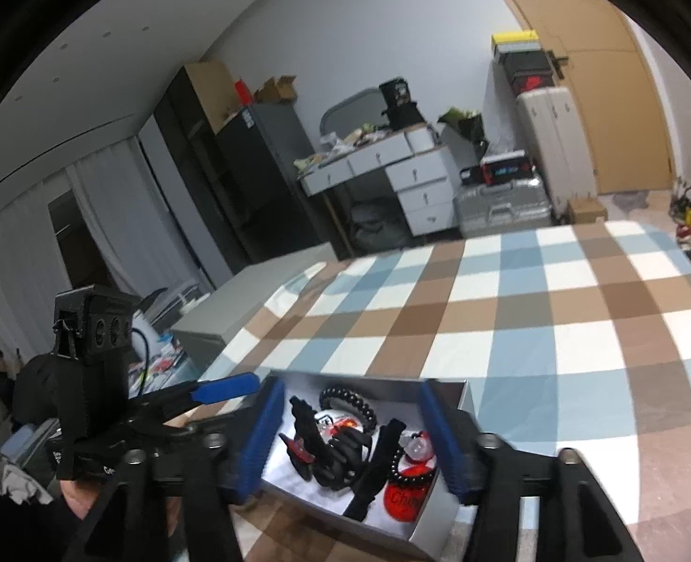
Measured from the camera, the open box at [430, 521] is 0.092 m away.
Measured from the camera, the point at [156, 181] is 2.666 m away.
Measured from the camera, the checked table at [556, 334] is 0.210 m away.
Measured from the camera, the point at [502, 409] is 0.178 m away.
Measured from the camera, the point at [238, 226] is 2.512 m away.
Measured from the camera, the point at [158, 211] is 2.856 m away.
